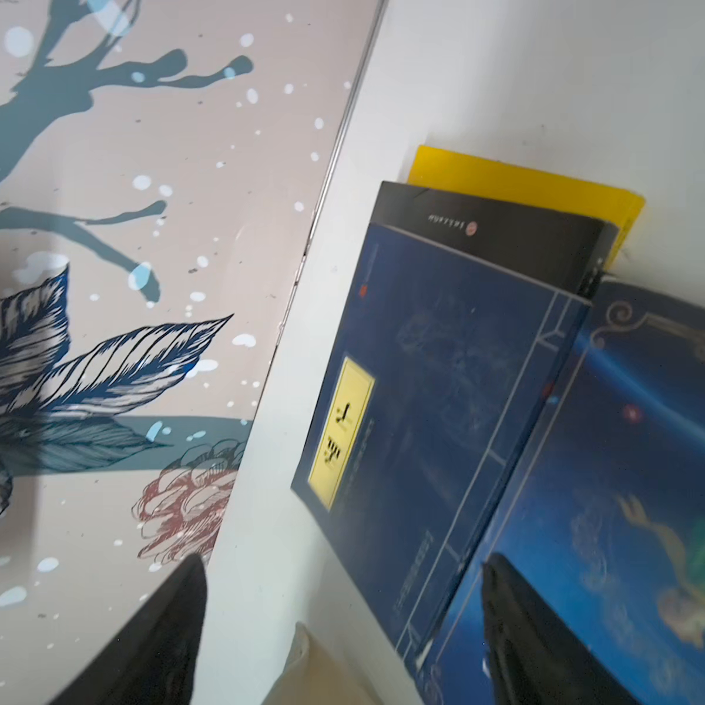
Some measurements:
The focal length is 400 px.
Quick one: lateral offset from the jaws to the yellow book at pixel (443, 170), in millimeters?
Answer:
right 59
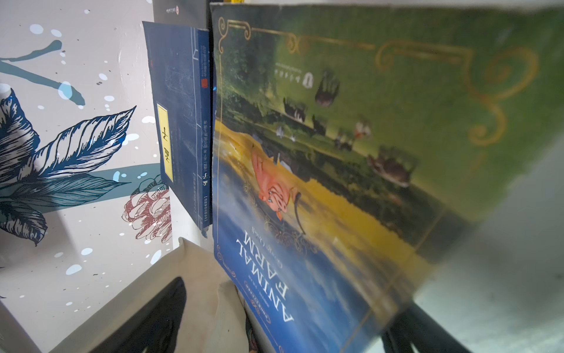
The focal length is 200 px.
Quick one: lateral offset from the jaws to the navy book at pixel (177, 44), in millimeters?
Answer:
left 90
